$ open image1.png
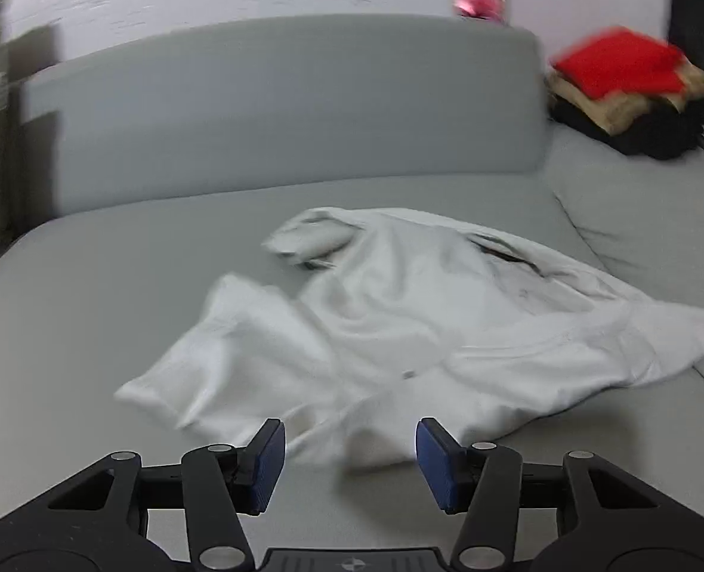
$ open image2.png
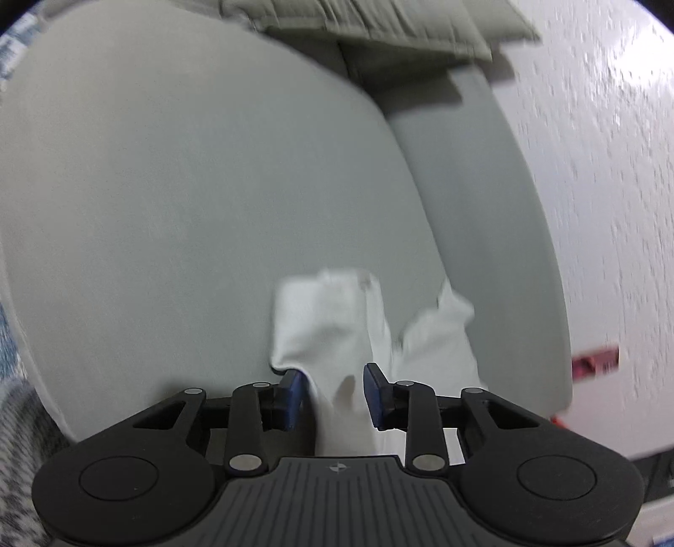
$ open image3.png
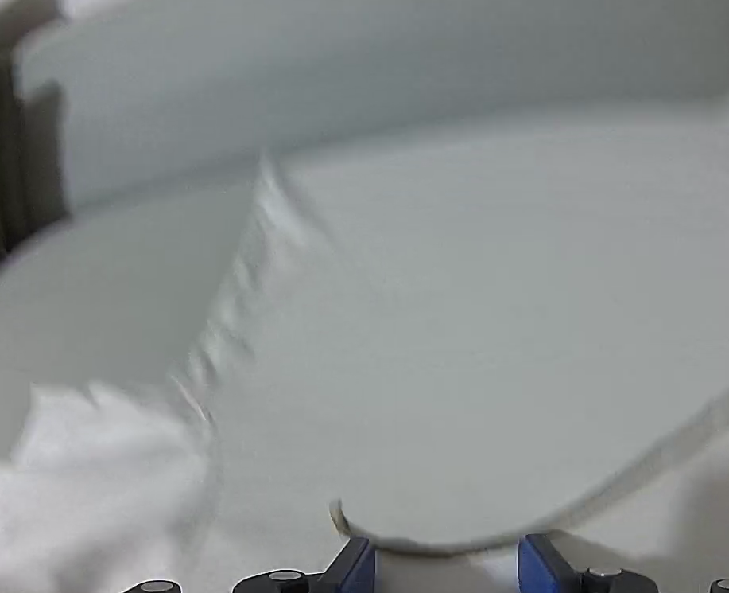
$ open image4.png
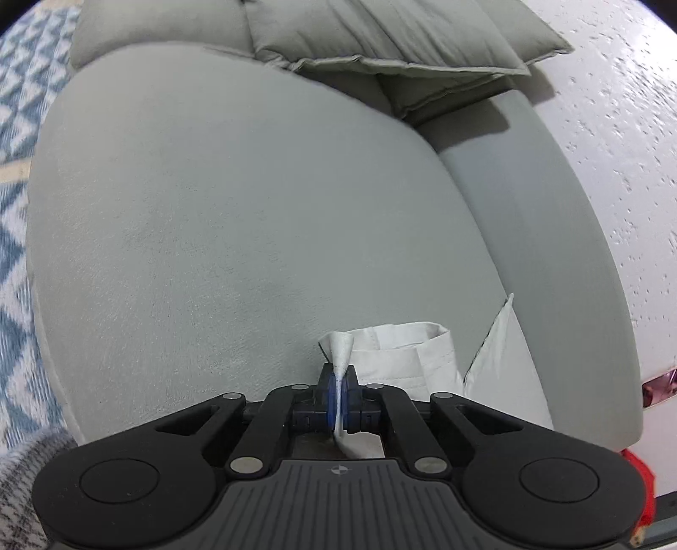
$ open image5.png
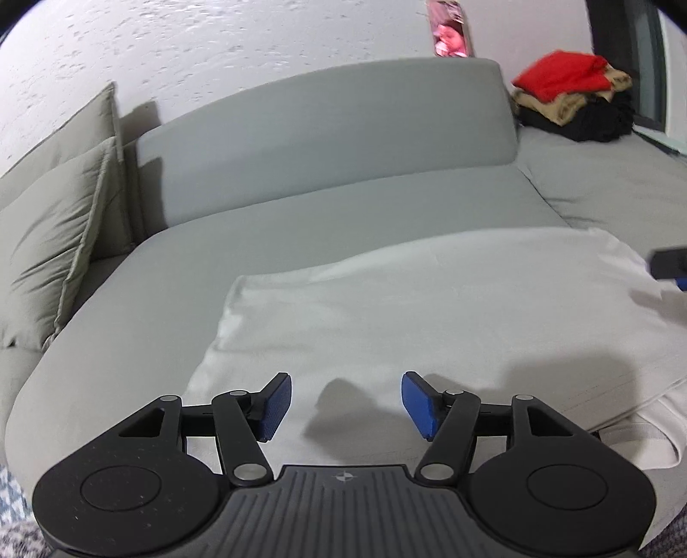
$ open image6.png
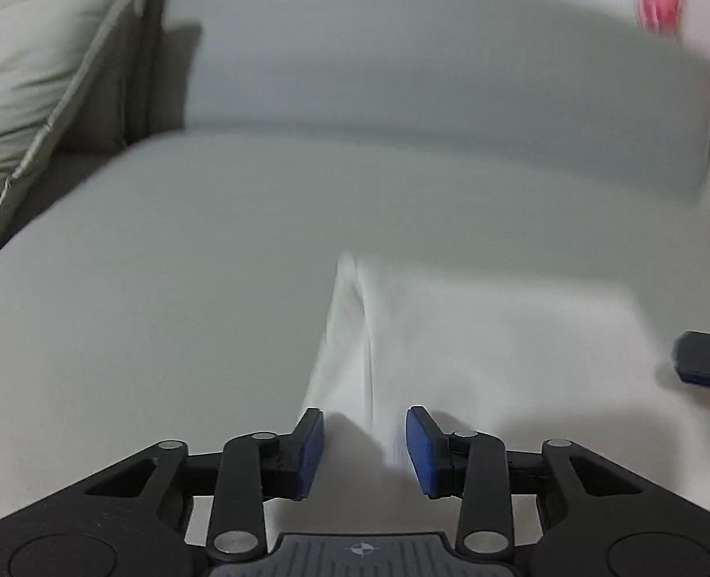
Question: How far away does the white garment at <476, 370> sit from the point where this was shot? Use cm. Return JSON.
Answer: {"value_cm": 22.2}

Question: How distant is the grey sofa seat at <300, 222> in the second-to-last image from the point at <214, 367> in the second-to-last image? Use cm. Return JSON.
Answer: {"value_cm": 26.3}

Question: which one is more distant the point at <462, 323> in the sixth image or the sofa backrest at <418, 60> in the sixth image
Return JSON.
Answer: {"value": "sofa backrest at <418, 60> in the sixth image"}

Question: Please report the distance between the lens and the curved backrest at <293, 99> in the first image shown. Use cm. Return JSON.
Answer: {"value_cm": 59.7}

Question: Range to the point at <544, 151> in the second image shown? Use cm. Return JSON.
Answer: {"value_cm": 57.0}

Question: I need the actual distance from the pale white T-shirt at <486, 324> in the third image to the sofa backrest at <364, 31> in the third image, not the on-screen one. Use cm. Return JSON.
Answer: {"value_cm": 39.4}

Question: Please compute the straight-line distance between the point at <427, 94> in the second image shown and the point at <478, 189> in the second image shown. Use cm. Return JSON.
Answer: {"value_cm": 22.9}

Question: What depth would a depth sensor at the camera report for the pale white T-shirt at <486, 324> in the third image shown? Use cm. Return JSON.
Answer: {"value_cm": 26.6}

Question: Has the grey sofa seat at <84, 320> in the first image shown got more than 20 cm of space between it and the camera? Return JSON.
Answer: {"value": true}

